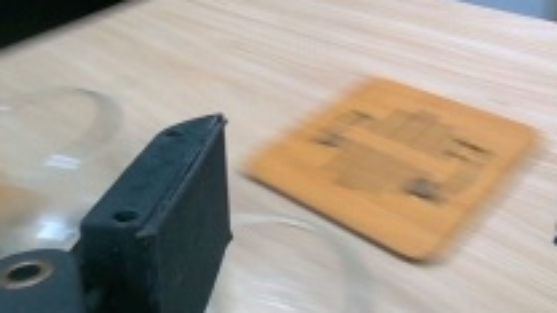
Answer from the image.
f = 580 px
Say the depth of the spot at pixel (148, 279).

6.9 cm

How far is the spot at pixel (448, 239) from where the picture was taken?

29.4 cm

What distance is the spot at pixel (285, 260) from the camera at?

30.2 cm

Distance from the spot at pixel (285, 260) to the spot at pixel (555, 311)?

13.1 cm

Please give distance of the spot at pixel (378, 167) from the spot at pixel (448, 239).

7.1 cm

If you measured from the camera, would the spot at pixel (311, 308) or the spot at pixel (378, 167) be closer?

the spot at pixel (311, 308)

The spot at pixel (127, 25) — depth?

58.3 cm

